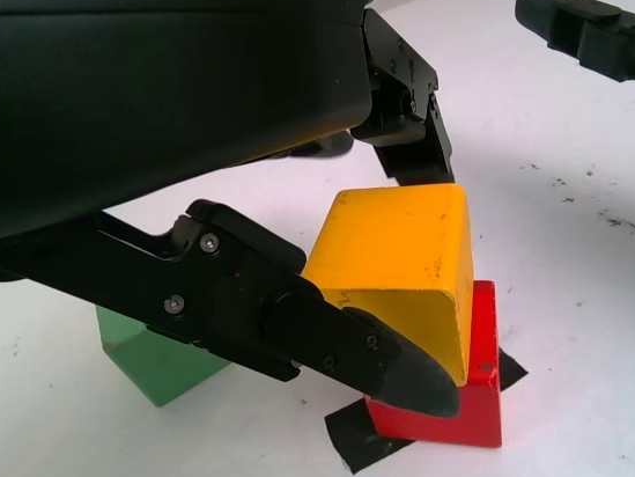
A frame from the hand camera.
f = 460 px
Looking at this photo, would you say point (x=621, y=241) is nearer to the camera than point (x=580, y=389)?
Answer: no
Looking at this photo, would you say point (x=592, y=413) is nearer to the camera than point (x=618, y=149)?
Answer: yes
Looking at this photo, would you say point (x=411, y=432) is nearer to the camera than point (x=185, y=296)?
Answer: no
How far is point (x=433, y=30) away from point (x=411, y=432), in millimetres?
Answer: 425
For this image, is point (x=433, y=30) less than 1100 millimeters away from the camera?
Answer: yes
